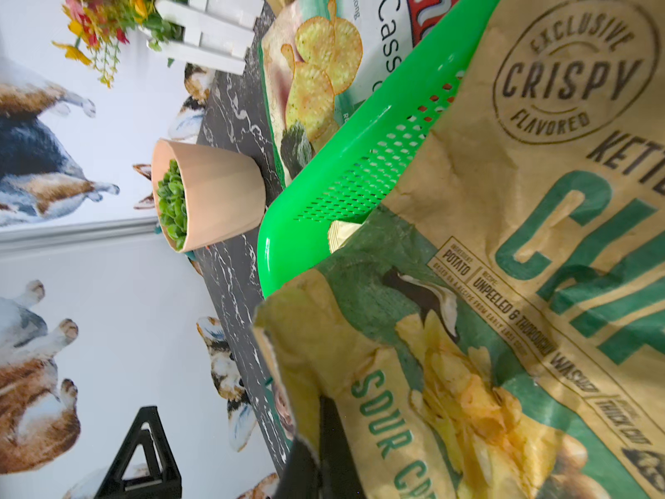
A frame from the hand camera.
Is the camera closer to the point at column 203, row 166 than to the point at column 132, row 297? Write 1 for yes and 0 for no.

1

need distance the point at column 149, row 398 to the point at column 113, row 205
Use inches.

16.5 inches

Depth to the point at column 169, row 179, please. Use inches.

14.2 inches

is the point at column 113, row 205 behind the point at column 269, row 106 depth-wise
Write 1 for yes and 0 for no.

1

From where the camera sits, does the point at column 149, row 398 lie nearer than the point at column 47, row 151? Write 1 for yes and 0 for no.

0

